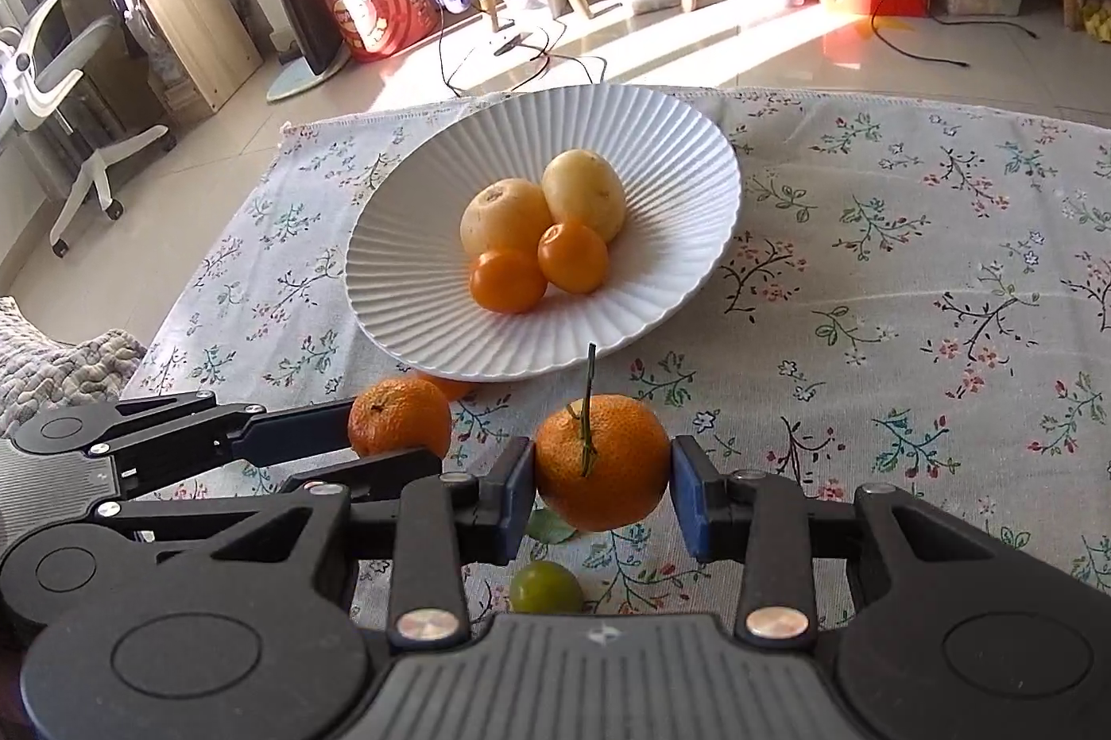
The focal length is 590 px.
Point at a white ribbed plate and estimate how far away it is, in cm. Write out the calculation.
Pixel: (675, 163)
Opposite edges: (349, 300), (736, 161)
Size in pixels = √((736 - 349)² + (300 - 161)²) = 411 px
True size ≈ 20.6 cm
Distance from the camera = focal length × true size / size in pixels = 590 × 20.6 / 411 = 29.6 cm
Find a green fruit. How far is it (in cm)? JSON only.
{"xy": [542, 587], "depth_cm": 19.9}
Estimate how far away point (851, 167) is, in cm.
31.8
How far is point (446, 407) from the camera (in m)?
0.199
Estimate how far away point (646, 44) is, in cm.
107.5
